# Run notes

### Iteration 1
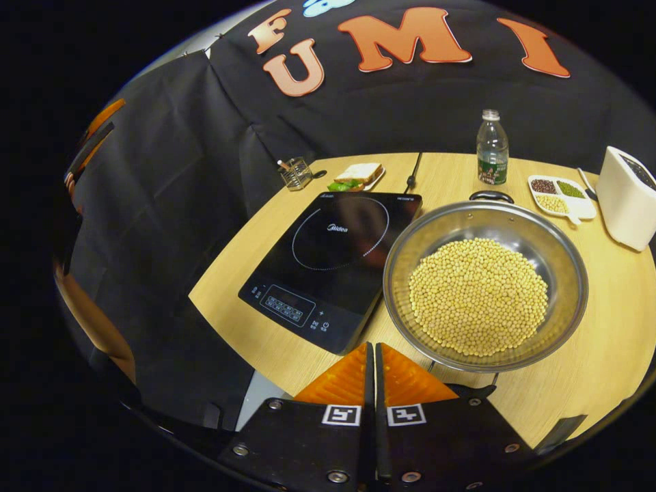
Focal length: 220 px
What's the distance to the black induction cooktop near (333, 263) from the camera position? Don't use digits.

three hundred thirty-three millimetres

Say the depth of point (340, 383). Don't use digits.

eighty-six millimetres


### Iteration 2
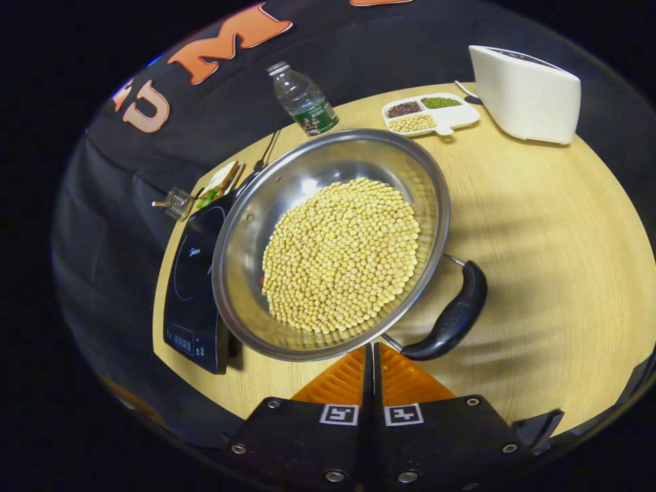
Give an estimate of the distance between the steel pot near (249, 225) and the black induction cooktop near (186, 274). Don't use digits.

one hundred eighty-three millimetres

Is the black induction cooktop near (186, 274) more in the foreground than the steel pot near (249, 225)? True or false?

false

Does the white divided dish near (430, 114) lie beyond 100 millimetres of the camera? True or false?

true

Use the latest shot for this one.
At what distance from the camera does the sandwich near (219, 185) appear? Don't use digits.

four hundred forty-eight millimetres

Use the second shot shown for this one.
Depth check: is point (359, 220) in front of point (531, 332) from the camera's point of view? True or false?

false

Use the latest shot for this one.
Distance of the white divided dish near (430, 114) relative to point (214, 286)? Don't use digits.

three hundred ninety-six millimetres

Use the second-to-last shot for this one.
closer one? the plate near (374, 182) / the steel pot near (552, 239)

the steel pot

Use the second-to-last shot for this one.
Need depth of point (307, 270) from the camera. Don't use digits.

three hundred forty-five millimetres

